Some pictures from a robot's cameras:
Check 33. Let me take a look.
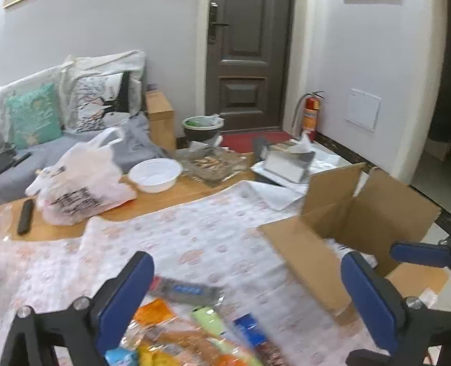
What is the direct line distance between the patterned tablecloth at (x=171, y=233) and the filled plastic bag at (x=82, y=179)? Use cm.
21.9 cm.

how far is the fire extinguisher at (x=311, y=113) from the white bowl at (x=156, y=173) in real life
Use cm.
181.1 cm.

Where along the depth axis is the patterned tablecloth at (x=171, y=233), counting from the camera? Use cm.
47.3 cm.

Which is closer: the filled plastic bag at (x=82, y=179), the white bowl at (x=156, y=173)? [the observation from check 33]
The filled plastic bag.

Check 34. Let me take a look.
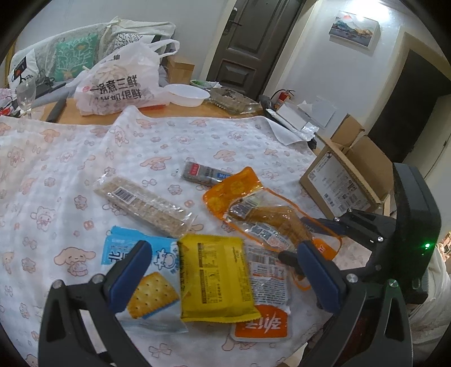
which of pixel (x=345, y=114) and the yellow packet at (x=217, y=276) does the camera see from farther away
Pixel (x=345, y=114).

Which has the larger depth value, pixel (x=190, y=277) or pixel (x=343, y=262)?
Pixel (x=343, y=262).

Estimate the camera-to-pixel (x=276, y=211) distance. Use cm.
20.4 cm.

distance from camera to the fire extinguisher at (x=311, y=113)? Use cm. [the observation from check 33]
203.0 cm.

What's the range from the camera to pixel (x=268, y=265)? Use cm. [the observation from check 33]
40.2 cm.

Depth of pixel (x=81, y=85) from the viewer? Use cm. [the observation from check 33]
126.7 cm.

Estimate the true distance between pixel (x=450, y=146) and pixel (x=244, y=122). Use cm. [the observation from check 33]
266.4 cm.

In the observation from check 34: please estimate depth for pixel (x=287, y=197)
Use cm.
30.3 cm.

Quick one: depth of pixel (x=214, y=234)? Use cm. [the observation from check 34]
20.7 cm.

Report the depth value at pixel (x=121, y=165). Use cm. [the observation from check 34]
23.1 cm.

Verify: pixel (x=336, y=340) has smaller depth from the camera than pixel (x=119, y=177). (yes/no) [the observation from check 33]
Yes.

